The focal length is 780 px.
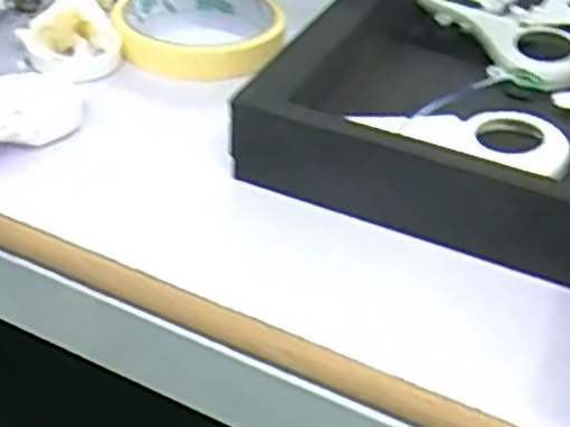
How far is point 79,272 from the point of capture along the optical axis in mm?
284

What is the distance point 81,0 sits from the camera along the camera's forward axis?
16.24 inches

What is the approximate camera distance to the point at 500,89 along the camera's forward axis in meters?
0.357

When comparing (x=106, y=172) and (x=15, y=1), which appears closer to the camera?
(x=106, y=172)

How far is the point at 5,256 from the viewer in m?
0.300

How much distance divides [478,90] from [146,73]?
158 mm

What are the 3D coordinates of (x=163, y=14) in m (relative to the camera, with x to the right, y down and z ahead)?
(-0.069, -0.113, 0.439)

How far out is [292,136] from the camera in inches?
11.55

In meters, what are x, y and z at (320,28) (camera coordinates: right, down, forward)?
(0.016, -0.083, 0.349)

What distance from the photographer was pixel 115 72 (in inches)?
15.01

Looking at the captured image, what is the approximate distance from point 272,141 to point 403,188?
5.4cm

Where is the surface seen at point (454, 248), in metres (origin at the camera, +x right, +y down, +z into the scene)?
(0.062, 0.013, 0.284)

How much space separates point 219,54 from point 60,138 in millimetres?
88

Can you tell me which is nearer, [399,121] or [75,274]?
[75,274]

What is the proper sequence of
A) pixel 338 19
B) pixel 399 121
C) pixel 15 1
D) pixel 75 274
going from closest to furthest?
1. pixel 75 274
2. pixel 399 121
3. pixel 338 19
4. pixel 15 1

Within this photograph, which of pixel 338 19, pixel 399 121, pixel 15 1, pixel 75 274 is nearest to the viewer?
pixel 75 274

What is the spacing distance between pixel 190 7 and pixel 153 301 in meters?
0.226

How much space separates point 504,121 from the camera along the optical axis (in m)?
0.320

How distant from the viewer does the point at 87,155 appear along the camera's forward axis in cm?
35.0

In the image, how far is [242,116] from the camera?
0.296 m
